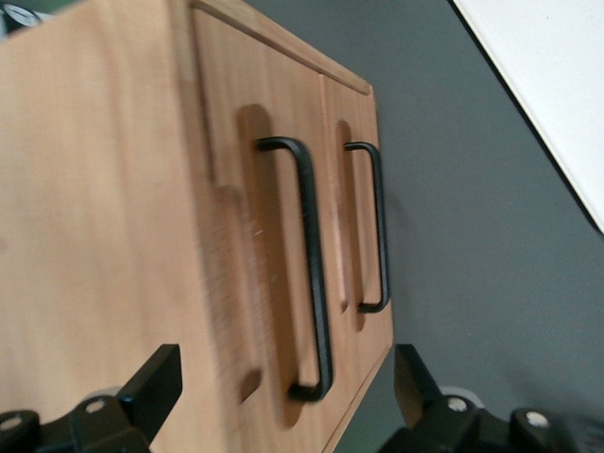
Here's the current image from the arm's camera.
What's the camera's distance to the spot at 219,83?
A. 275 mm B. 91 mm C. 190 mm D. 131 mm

C

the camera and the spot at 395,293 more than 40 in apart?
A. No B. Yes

A

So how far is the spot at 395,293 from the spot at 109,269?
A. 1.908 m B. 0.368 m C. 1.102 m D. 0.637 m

B

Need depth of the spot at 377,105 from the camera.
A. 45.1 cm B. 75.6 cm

A

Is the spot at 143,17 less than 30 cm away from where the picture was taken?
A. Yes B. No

A

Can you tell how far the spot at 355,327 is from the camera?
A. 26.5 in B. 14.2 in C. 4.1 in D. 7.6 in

B

